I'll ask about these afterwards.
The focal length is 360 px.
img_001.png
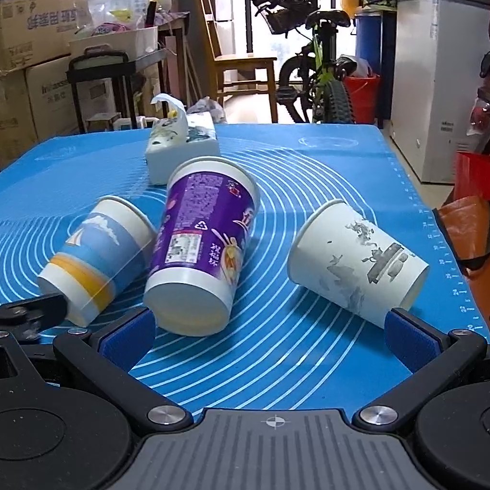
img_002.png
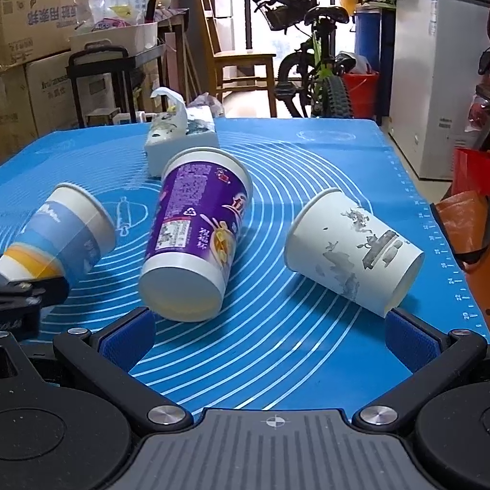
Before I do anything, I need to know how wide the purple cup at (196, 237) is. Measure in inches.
2.3 inches
